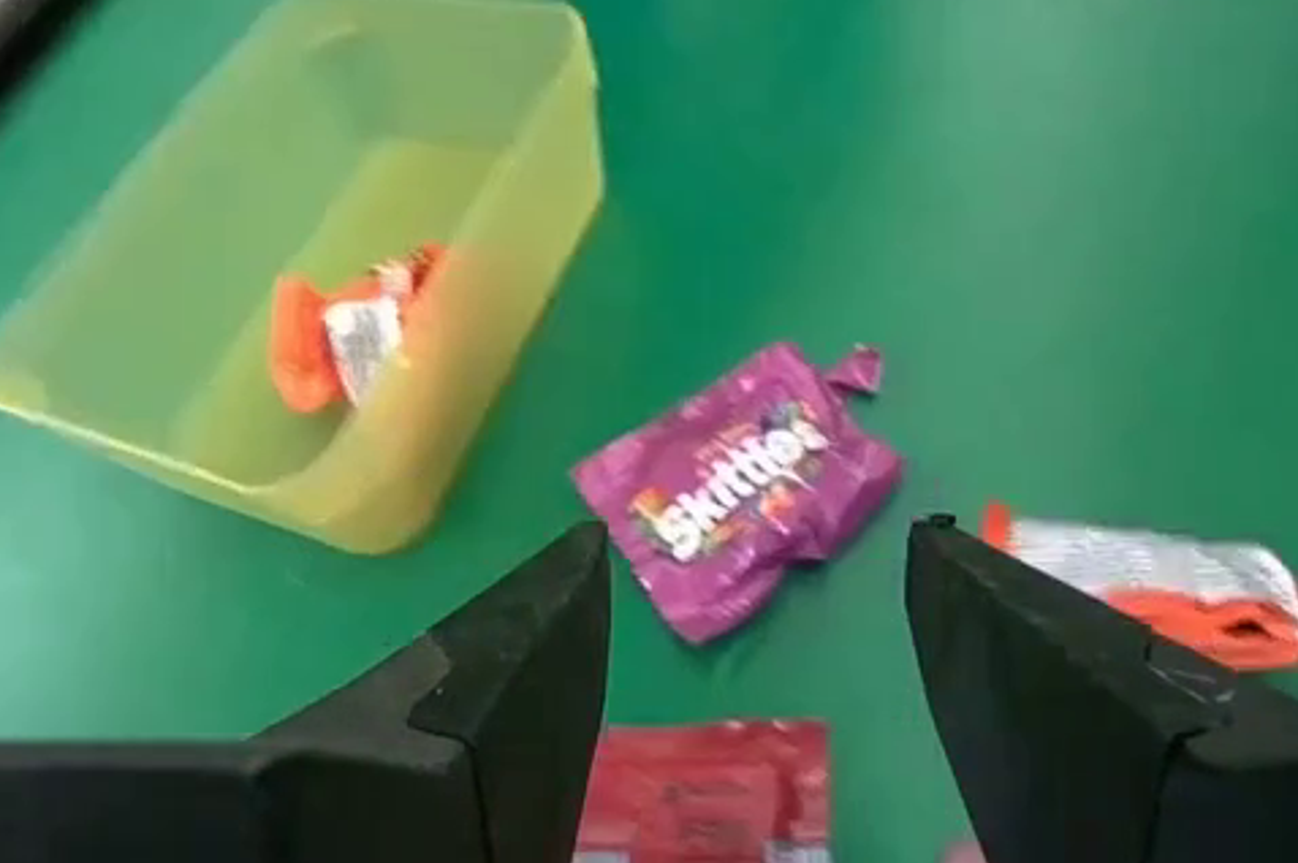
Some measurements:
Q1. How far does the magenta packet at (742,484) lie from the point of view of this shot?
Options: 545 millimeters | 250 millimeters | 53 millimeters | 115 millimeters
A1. 250 millimeters

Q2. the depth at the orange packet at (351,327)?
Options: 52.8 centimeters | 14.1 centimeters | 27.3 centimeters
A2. 27.3 centimeters

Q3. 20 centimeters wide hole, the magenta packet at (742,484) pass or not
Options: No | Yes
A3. Yes

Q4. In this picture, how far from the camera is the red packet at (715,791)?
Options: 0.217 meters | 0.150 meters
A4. 0.217 meters

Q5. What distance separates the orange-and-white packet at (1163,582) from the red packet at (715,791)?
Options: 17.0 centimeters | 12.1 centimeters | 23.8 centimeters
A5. 12.1 centimeters

